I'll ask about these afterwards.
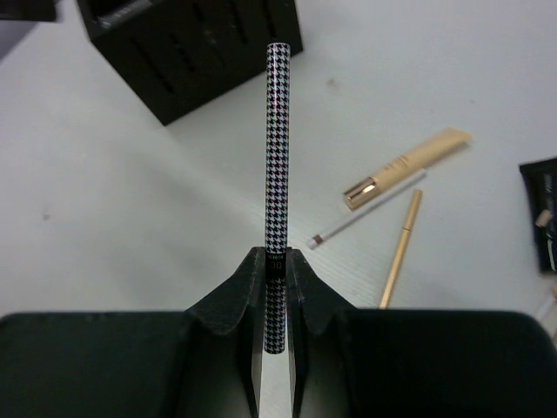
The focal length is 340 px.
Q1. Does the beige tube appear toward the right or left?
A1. right

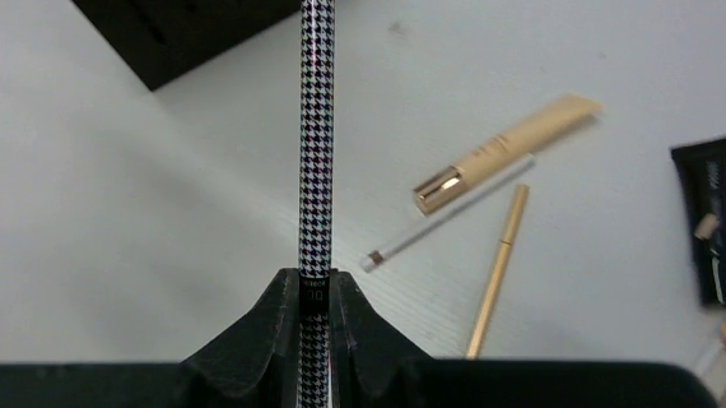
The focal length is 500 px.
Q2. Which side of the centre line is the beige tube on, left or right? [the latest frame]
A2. right

